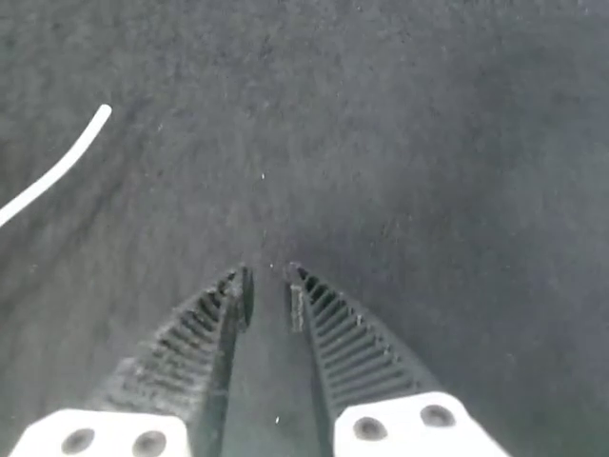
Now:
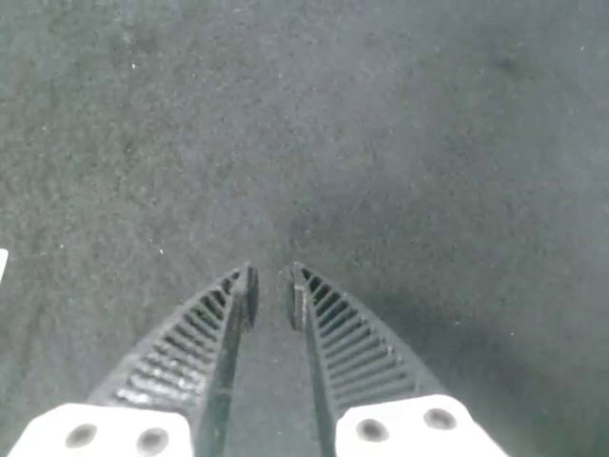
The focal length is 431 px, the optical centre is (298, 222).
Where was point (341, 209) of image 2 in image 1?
[449, 212]
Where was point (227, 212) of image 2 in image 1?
[341, 167]
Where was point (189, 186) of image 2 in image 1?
[313, 123]
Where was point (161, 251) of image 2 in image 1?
[261, 177]
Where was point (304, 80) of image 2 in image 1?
[465, 66]
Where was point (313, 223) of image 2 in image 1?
[418, 213]
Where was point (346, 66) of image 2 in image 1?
[511, 71]
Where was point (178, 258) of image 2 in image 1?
[276, 191]
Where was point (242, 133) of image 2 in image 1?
[385, 92]
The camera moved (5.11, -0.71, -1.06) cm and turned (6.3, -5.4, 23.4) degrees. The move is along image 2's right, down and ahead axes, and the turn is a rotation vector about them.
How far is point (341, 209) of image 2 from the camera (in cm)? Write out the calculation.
Same point in image 1: (449, 212)
Lens distortion: small
Without the rotation = (449, 212) rotated by (-6.3, 5.4, -23.4) degrees = (487, 189)
Shift in x = 487 - 341 = 146 px
Pixels from centre = 487 - 298 = 189 px
Depth = (focal length × move right - pixels from centre × move ahead) / shift = (431 × 5.11 - 189 × (-1.06)) / 146 = (2202.41 - (-200.34)) / 146 = 2402.75 / 146 = 16.5 cm
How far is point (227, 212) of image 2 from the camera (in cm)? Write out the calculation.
Same point in image 1: (341, 167)
Lens distortion: small
Without the rotation = (341, 167) rotated by (-6.3, 5.4, -23.4) degrees = (365, 192)
Shift in x = 365 - 227 = 138 px
Pixels from centre = 365 - 298 = 67 px
Depth = (focal length × move right - pixels from centre × move ahead) / shift = (431 × 5.11 - 67 × (-1.06)) / 138 = (2202.41 - (-71.02)) / 138 = 2273.43 / 138 = 16.5 cm
